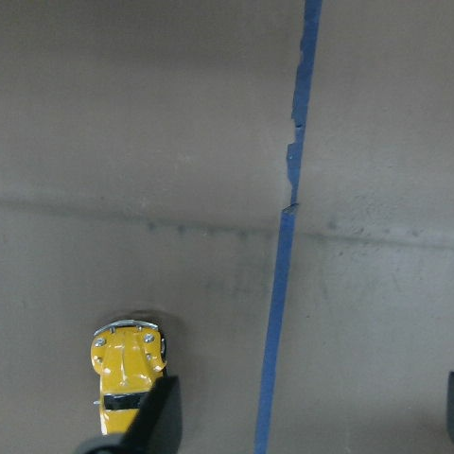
1. how far left-right is the car relative to the hand
A: right 11.3 centimeters
B: left 11.3 centimeters
B
2. How far away does the car sit from the point where this was shot?
A: 29.4 centimeters
B: 14.2 centimeters
A
